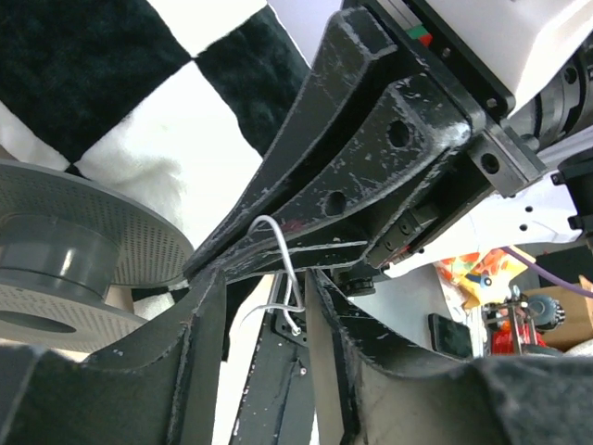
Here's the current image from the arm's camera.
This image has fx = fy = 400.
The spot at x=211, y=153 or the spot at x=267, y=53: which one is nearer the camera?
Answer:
the spot at x=211, y=153
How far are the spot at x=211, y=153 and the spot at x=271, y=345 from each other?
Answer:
291 millimetres
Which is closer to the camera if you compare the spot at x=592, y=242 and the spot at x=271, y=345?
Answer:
the spot at x=592, y=242
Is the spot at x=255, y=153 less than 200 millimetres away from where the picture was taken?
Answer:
no
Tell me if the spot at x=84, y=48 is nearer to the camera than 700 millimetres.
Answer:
yes
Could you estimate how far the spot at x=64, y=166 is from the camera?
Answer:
331 millimetres
